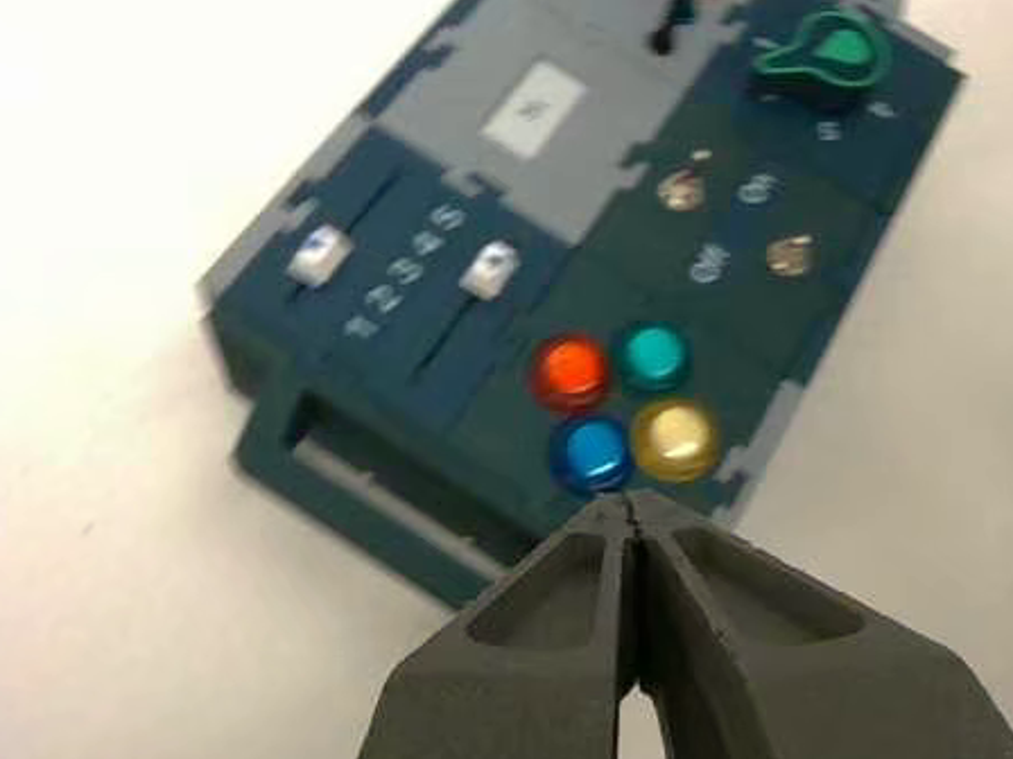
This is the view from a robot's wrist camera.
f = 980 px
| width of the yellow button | 0.03 m |
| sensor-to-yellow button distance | 0.37 m |
